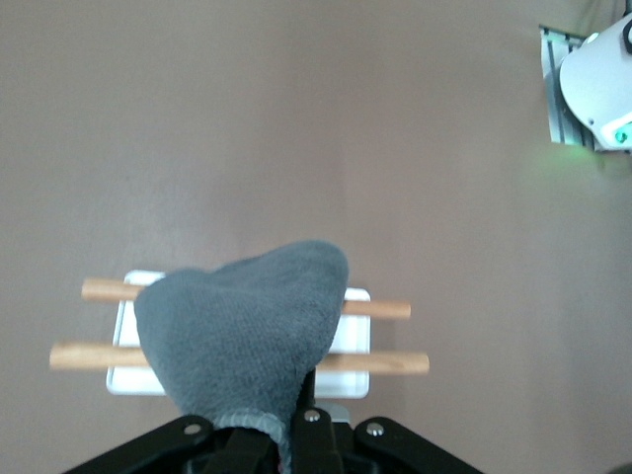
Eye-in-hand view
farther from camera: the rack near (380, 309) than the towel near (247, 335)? Yes.
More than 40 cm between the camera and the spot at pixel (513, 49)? Yes.
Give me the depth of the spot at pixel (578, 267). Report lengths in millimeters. It's 476 mm away.
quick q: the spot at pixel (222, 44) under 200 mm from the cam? No.
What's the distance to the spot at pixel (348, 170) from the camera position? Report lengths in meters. Around 0.432 m.
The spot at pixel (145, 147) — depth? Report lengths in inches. That's 15.2 in.
